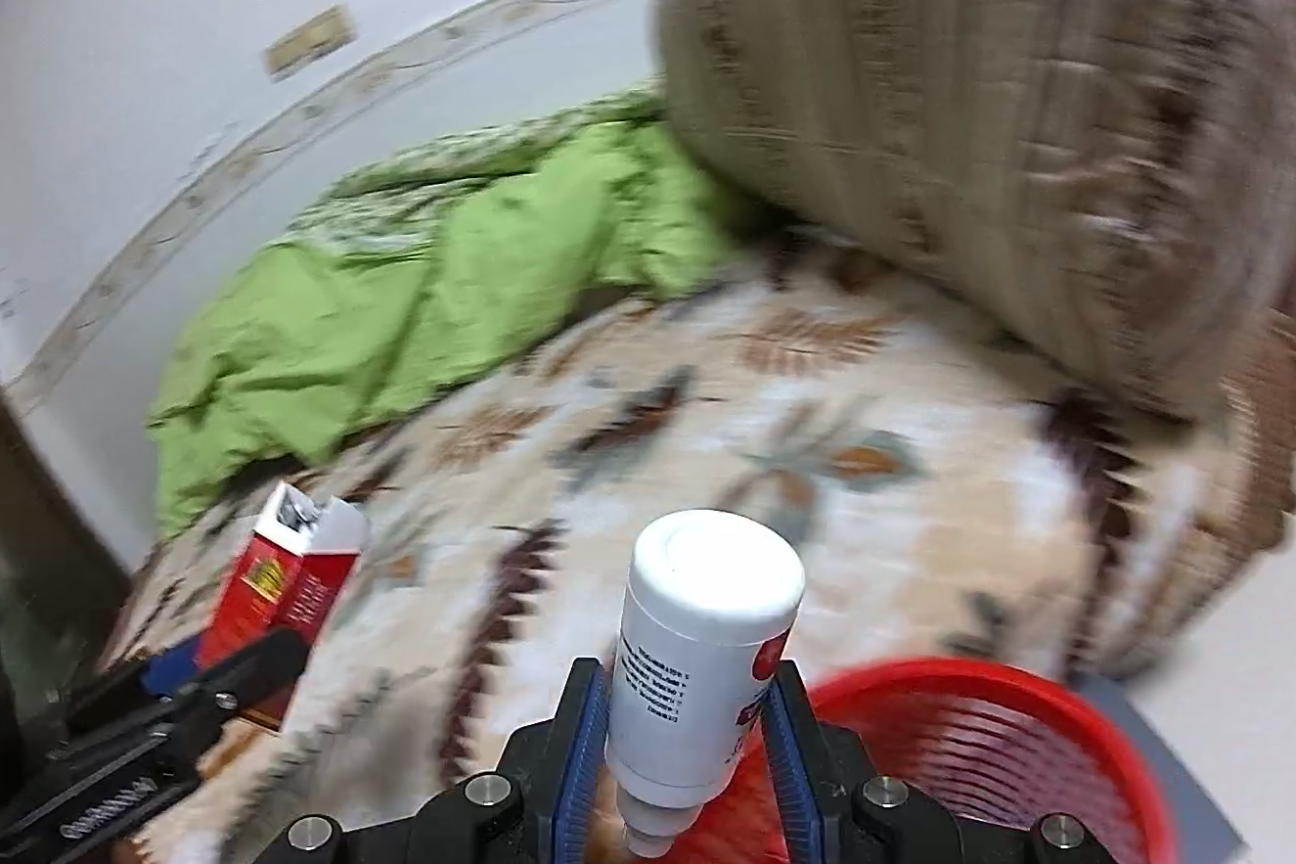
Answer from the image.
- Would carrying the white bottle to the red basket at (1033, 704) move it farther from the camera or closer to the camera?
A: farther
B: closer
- A
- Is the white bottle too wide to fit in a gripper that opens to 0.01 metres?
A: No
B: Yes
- B
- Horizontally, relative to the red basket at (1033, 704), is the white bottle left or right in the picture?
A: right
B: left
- B
